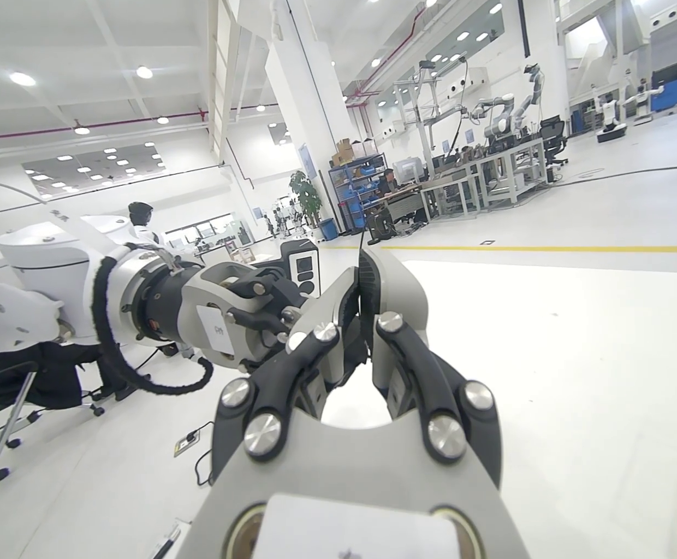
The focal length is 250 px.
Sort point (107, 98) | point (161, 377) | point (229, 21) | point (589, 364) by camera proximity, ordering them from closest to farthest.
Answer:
point (589, 364), point (161, 377), point (229, 21), point (107, 98)

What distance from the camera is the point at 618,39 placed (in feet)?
13.152

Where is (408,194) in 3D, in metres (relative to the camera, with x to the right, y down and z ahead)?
(1.286, -1.555, 4.203)

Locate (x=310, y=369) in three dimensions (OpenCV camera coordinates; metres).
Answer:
(-0.008, 0.029, 0.083)

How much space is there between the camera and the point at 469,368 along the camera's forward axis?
13.76 inches

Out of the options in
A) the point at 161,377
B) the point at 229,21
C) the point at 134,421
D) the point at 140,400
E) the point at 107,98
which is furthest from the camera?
the point at 107,98

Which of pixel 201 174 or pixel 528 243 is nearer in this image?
pixel 528 243

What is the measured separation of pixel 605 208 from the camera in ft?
7.218

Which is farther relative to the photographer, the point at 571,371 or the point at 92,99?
the point at 92,99

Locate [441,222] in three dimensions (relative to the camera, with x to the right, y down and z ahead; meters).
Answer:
(1.755, -0.967, 3.889)

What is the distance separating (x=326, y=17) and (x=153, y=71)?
3.904 m

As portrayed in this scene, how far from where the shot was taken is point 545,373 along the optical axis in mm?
297

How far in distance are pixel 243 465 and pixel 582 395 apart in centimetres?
36.4

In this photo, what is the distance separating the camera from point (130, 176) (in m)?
6.436

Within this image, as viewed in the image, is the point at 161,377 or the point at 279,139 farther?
the point at 279,139

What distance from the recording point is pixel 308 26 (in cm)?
409.2

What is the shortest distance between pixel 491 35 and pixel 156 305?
26.964 ft

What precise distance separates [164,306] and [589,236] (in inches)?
112.96

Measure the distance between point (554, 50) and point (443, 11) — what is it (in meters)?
2.615

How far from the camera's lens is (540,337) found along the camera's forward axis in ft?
1.133

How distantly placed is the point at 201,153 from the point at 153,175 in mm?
1324

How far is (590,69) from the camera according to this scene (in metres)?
4.486

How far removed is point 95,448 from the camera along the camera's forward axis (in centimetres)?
177.6
